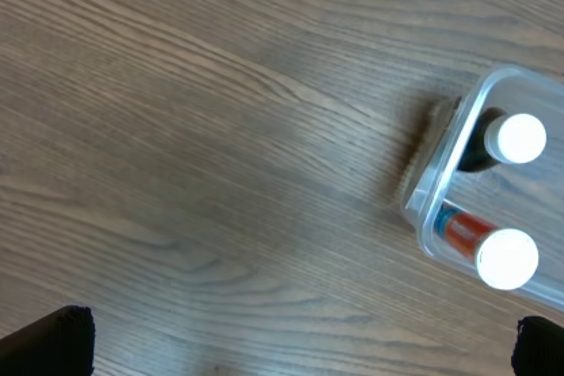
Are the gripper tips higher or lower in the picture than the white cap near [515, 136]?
lower
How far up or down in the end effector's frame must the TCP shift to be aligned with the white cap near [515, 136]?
down: 2.1 cm
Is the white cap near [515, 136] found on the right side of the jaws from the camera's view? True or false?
true
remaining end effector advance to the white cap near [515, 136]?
17.2 cm
